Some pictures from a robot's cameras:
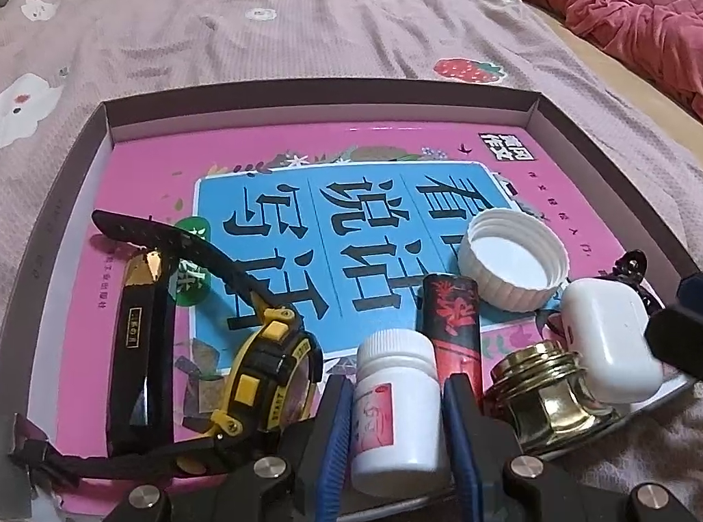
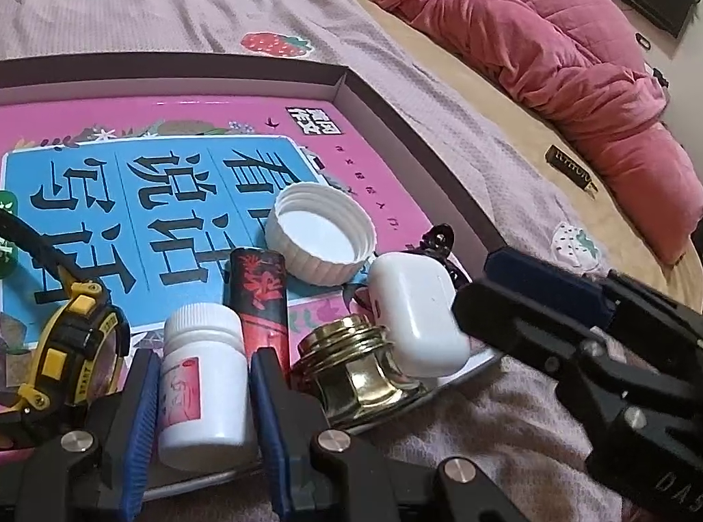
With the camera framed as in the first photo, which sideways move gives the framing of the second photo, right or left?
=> right
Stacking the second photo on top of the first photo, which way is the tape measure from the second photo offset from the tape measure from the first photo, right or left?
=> left
